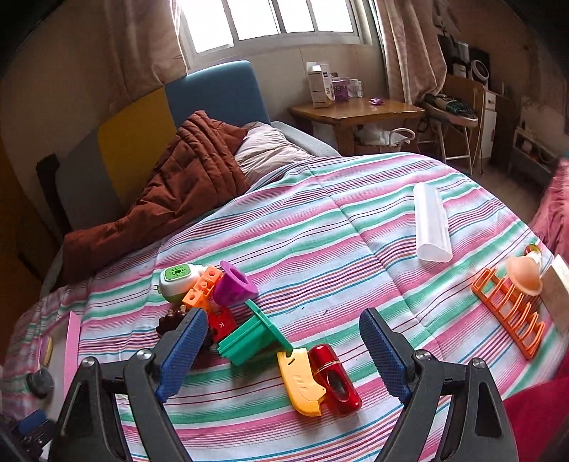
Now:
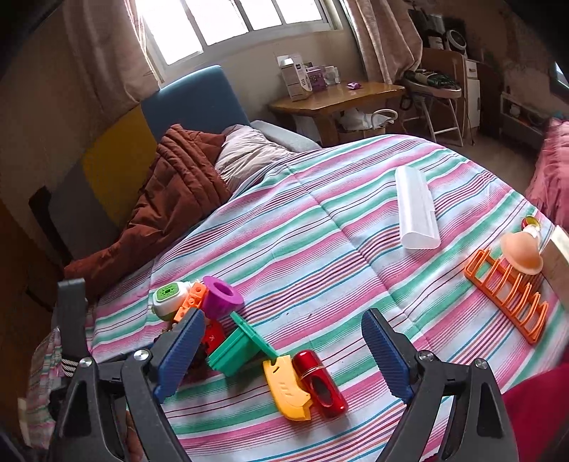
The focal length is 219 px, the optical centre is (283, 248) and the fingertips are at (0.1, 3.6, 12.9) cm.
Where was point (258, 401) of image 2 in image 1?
[267, 393]
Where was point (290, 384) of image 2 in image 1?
[306, 377]
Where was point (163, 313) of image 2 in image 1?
[170, 293]
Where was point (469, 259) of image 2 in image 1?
[476, 276]
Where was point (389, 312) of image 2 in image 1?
[403, 315]
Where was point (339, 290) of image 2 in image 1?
[355, 290]
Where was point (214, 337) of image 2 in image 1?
[223, 324]
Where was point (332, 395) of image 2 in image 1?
[348, 390]
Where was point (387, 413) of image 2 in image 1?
[398, 411]
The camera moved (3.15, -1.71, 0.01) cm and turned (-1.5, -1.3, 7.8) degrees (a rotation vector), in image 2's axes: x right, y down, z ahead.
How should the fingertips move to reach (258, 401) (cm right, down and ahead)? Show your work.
Same point in image 1: (267, 393)
Lens distortion: too large to triangulate
Estimated depth ≈ 18.0 cm
Right of the camera ≈ -2.5 cm
Down from the camera ≈ 15.4 cm
Offset = (right, down, depth) − fingertips = (-2.5, 15.4, 18.0) − (0.1, 3.6, 12.9) = (-2.6, 11.8, 5.1) cm
Would closing now pinch that exact spot? no
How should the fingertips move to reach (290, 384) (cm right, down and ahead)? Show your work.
Same point in image 1: (306, 377)
Lens distortion: too large to triangulate
Estimated depth ≈ 16.4 cm
Right of the camera ≈ 0.6 cm
Down from the camera ≈ 11.9 cm
Offset = (right, down, depth) − fingertips = (0.6, 11.9, 16.4) − (0.1, 3.6, 12.9) = (0.5, 8.3, 3.5) cm
Would closing now pinch that exact spot? no
